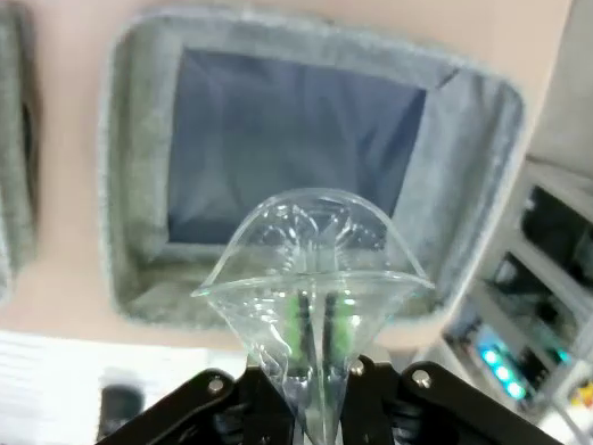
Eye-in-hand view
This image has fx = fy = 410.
[INFO] sensor-to-point <182, 228> distance: 34 cm
[INFO] measured depth of point <233, 198>: 34 cm
[INFO] measured depth of point <149, 8>: 26 cm
[INFO] point <237, 181> camera distance: 33 cm
[INFO] real distance point <556, 3> to point <237, 181>: 36 cm
[INFO] d(point <187, 134>, point <182, 228>): 8 cm
[INFO] point <520, 104> range from camera: 27 cm
